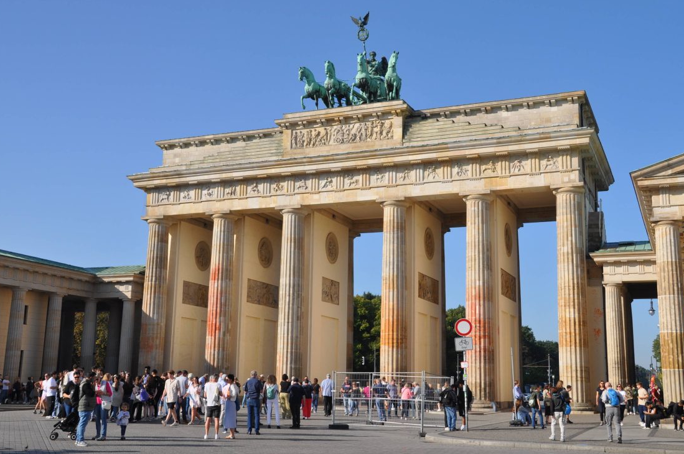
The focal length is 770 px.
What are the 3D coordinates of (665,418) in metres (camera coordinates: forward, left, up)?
(26.23, -11.02, -6.53)

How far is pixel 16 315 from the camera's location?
1874 inches

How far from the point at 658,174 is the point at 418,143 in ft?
58.0

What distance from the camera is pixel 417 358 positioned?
141ft

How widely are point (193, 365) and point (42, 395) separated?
66.7 feet

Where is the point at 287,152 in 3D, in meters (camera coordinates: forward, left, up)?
(45.67, 3.21, 4.45)

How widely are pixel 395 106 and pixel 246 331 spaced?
54.6 feet

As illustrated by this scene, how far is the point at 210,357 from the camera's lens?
44.9 m

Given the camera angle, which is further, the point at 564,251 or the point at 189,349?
the point at 189,349

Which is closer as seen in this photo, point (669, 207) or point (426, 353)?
point (669, 207)

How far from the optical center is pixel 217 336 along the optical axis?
45.2m

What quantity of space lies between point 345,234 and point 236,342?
10.1m

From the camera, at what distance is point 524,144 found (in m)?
39.1

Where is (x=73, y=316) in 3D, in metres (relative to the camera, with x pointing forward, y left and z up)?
(59.02, 20.58, -6.88)

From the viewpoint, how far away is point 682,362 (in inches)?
1042

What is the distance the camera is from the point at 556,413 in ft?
66.9

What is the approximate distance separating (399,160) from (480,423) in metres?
17.4

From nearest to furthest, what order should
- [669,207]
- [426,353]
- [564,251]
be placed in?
[669,207]
[564,251]
[426,353]

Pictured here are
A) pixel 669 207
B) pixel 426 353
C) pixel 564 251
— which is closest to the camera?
pixel 669 207

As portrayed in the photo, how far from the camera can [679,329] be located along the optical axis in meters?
26.7

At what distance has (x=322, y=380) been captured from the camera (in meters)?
46.0

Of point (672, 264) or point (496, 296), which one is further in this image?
point (496, 296)

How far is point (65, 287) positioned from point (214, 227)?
489 inches
